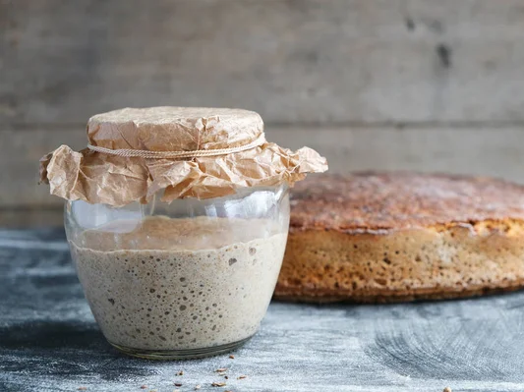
Depth estimate for the glass jar @ x=181, y=268, please.
The camera's distance to the glass jar @ x=181, y=268 comes out to 0.604 meters.

How distant is the glass jar @ x=181, y=268 from the surface at x=154, y=179?
The 3D distance between the surface at x=154, y=179 and the glass jar @ x=181, y=268 comes to 0.052 meters.

Tell me the distance between the camera and the round bread loaf.
The round bread loaf lies at roughly 0.721 meters from the camera.

what depth is the surface at x=114, y=266 at
The distance from the camera to the surface at x=114, y=266 is 0.607 meters.

Looking at this photo, what's the depth of the surface at x=479, y=265?
The estimated depth of the surface at x=479, y=265 from the camera is 0.734 meters.

Work out how far the surface at x=89, y=162 is from the crinkled brown paper @ x=171, y=174.
The straight-line distance between the surface at x=89, y=162 and the crinkled brown paper @ x=171, y=174 is 0.050 meters.

What is the direct line distance between the twine tied around jar @ x=178, y=154 and the round bread loaf @ x=422, y=237?
Going straight from the twine tied around jar @ x=178, y=154 to the round bread loaf @ x=422, y=237 covers 0.196 meters.

